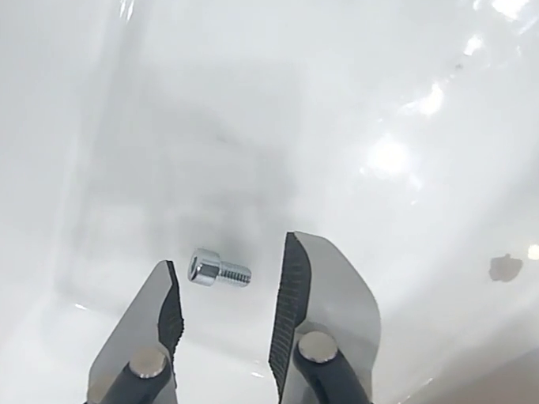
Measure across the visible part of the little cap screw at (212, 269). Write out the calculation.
Physical size ≈ 2.5 cm
Opposite edges: (190, 262), (250, 282)
Size in the image = sqrt((250 - 190)^2 + (282 - 262)^2) = 63 px
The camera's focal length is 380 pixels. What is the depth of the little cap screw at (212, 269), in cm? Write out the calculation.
Distance from the camera = focal length * physical size / size in the image = 380 * 2.5 / 63 = 15.1 cm
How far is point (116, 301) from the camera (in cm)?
16.0
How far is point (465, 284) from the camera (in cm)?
14.6
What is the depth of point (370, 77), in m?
0.107
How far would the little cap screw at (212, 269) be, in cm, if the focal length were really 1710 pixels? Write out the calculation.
Distance from the camera = focal length * physical size / size in the image = 1710 * 2.5 / 63 = 67.9 cm
